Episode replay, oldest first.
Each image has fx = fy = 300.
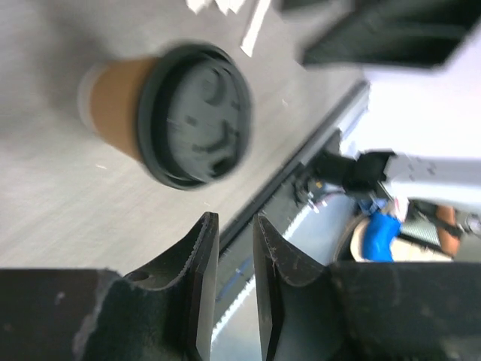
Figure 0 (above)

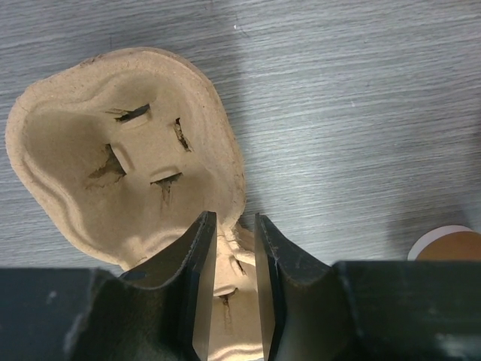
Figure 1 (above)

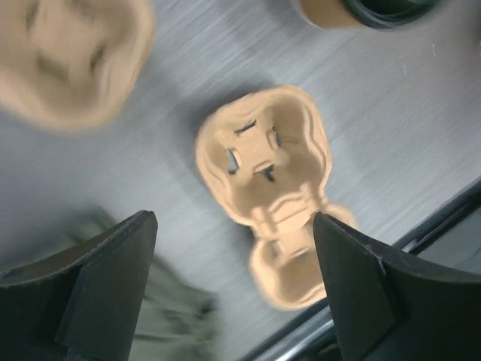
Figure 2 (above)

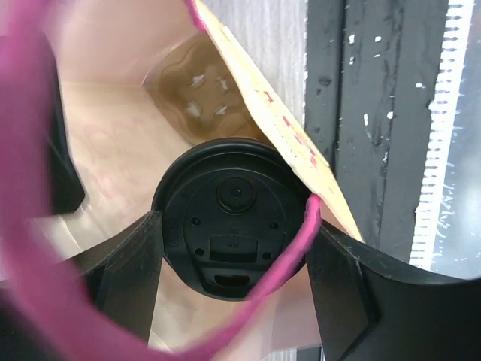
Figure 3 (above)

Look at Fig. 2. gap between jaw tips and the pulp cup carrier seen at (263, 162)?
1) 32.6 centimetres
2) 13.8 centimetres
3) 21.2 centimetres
2
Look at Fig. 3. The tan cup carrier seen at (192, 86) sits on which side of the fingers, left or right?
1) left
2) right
1
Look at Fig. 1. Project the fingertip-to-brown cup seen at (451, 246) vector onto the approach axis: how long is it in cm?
2.1 centimetres
